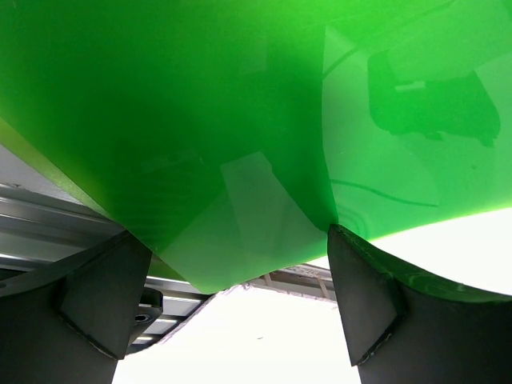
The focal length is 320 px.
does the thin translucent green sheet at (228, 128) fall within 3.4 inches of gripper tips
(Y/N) Y.
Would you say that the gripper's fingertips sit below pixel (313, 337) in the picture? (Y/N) N.
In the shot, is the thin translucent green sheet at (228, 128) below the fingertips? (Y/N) N.
